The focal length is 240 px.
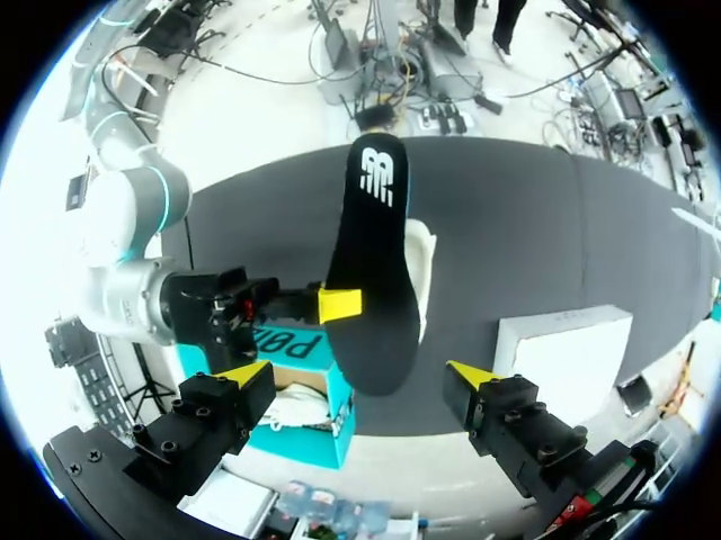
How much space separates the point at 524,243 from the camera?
0.404 meters

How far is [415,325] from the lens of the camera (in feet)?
0.691

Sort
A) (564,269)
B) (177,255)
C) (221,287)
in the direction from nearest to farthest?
(221,287) → (564,269) → (177,255)

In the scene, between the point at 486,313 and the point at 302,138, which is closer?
the point at 486,313

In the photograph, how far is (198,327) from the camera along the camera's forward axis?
162mm

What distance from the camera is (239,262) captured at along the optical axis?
1.730 feet

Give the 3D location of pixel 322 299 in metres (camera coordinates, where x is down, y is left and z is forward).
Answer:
(0.018, 0.031, 0.185)

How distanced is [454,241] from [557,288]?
0.275 metres

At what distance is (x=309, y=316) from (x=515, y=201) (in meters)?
0.451

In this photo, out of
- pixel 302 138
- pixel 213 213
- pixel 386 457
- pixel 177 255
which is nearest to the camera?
pixel 213 213

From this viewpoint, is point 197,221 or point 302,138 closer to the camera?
point 197,221

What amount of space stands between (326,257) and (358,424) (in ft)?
1.429

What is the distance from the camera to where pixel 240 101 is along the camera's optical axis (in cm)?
124.2

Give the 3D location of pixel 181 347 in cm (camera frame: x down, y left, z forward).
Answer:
(17.1, 43.8, 43.9)

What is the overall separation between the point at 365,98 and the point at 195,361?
133.0 centimetres

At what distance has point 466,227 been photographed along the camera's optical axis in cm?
42.4

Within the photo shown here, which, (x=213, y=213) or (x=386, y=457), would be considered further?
(x=386, y=457)

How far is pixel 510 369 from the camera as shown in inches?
13.92

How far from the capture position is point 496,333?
44.1 cm

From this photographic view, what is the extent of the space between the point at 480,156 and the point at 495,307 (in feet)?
1.024

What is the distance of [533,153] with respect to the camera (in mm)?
366

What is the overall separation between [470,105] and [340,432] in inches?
56.30

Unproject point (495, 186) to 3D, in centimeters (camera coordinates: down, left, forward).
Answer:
(-18.2, -26.7, 39.9)
